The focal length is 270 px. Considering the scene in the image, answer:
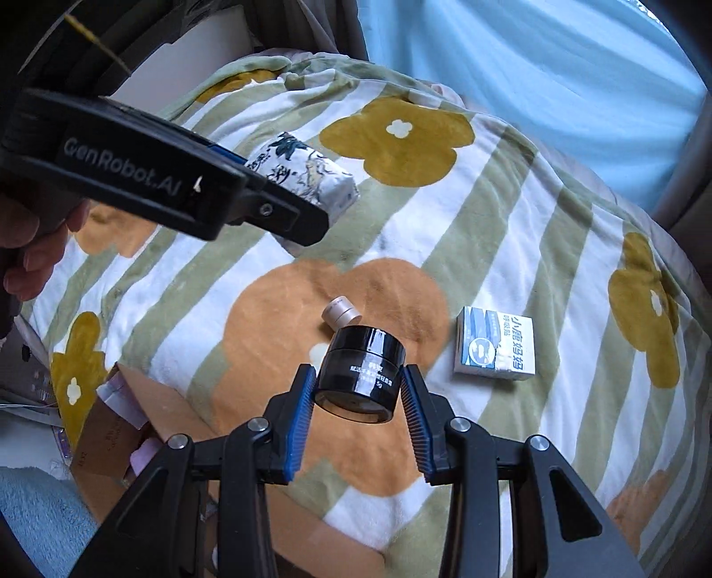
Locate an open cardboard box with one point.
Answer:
(116, 427)

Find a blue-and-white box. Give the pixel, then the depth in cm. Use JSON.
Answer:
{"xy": [494, 349], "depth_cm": 24.1}

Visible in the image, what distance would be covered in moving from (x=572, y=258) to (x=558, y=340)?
135mm

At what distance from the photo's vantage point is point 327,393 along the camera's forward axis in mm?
100

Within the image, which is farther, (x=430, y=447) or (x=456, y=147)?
(x=456, y=147)

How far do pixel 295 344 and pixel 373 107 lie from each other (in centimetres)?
44.7

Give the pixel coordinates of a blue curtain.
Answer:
(534,80)

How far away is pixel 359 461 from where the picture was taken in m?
0.218

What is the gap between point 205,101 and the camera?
412mm

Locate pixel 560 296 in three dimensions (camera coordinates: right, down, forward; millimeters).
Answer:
(261, 3, 273)

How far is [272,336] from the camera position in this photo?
0.921 ft

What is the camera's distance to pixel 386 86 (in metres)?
0.471

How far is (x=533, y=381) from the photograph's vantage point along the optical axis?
23.6 cm

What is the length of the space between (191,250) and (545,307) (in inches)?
18.77

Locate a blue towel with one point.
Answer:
[40,525]

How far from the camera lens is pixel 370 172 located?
366 millimetres

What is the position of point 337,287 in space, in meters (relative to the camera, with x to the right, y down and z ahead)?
(-0.016, -0.007, 0.299)

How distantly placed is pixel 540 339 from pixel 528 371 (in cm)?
5.0

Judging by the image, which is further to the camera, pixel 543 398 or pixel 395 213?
pixel 395 213

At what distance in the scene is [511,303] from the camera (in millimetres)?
275

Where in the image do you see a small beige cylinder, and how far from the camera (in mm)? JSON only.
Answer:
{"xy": [341, 311], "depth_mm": 270}

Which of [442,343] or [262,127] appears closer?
[442,343]

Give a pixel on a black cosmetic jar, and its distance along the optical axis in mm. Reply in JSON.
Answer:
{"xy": [361, 373], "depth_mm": 97}
